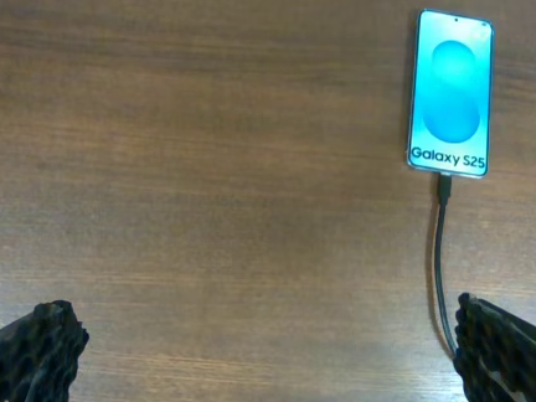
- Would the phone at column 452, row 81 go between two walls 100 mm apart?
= Yes.
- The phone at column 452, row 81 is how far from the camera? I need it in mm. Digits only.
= 347
